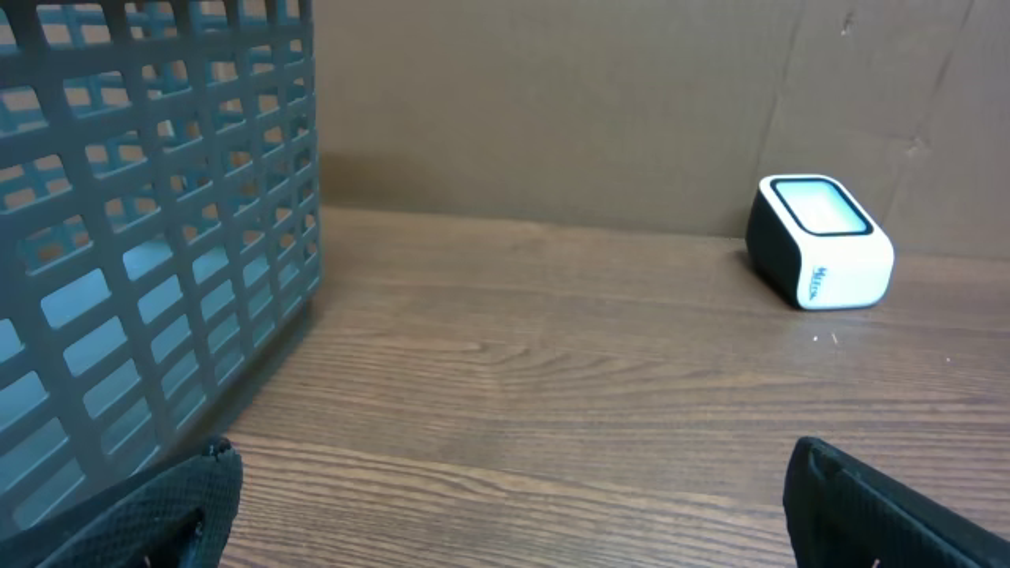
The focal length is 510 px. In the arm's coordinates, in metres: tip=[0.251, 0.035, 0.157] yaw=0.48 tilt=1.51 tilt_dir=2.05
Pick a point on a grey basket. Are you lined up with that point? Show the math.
Grey basket: pixel (160, 164)
Where the gripper would land if it went straight down: below the image
Error right in the image ≈ -0.151 m
Error up in the image ≈ 0.151 m
Image right, in the arm's axes = (cos(yaw), sin(yaw)) = (cos(0.48), sin(0.48)) = (0.887, 0.462)
Image up, in the arm's axes = (-sin(yaw), cos(yaw)) = (-0.462, 0.887)
Move = error right × image right + error up × image up = -0.151 × (0.887, 0.462) + 0.151 × (-0.462, 0.887) = (-0.204, 0.064) m
Target = tip + move = (0.251, 0.035) + (-0.204, 0.064) = (0.047, 0.099) m
Distance to move = √((-0.204)² + 0.064²) = 0.214 m
Lined up (within 0.02 m)? 0.214 ≥ 0.02, so no
